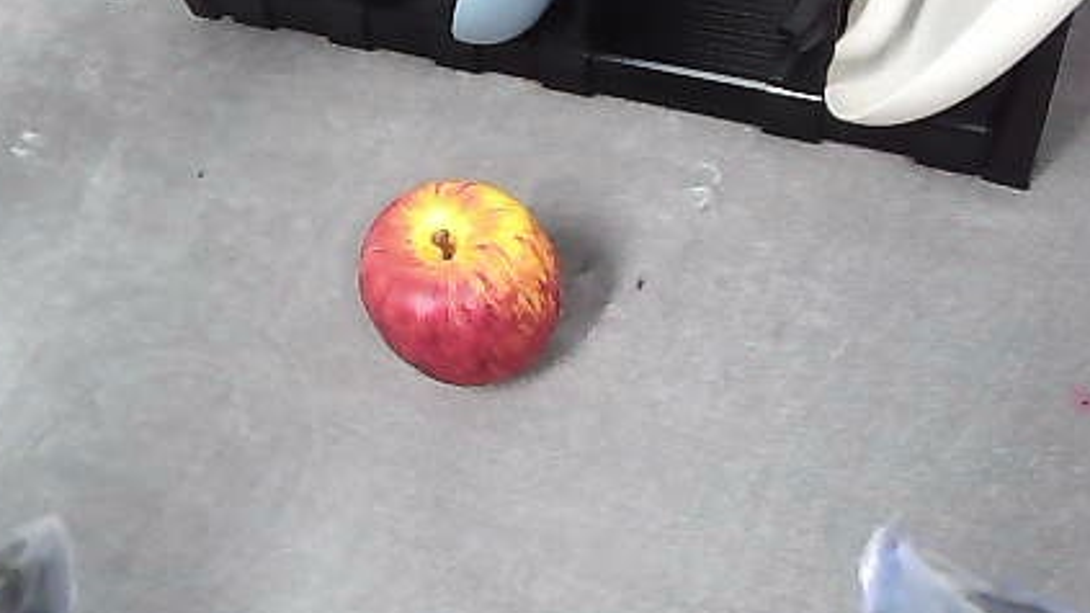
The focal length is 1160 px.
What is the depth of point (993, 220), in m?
0.432
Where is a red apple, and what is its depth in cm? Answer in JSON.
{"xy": [459, 279], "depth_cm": 40.0}
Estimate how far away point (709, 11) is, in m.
0.505
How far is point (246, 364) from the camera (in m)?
0.478
